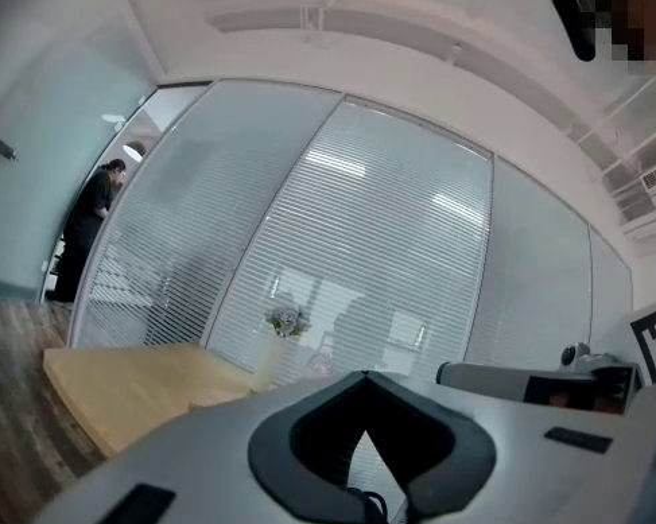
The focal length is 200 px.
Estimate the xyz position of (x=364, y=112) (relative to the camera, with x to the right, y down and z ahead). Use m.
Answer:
(0.190, -0.925, 1.089)

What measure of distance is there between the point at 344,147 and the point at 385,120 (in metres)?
0.36

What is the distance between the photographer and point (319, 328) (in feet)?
2.56

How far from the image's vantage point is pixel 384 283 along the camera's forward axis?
0.81 meters

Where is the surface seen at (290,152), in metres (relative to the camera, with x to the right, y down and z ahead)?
(-0.206, -0.560, 0.997)

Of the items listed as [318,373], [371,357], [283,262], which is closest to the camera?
[318,373]

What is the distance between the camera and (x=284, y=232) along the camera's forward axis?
89.2cm

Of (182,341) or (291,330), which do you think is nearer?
(291,330)

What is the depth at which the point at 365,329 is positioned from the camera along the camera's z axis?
76.6 centimetres

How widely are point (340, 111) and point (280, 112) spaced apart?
354 mm

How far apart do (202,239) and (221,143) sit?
0.59 metres

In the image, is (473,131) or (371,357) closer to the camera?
(371,357)

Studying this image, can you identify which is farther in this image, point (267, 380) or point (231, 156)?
point (231, 156)

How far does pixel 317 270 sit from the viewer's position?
0.84 metres

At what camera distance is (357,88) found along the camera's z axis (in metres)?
1.11

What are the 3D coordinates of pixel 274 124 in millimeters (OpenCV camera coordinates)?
(-331, -787, 1065)

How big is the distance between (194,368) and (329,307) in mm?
525

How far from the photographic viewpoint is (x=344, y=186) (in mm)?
939

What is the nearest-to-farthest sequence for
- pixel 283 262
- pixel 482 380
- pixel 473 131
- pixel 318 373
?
1. pixel 482 380
2. pixel 318 373
3. pixel 283 262
4. pixel 473 131

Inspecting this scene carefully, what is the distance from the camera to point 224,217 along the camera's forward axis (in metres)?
0.92

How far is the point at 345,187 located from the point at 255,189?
0.43 metres

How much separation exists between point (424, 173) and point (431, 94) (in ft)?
1.95

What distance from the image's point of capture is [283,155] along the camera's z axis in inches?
39.13
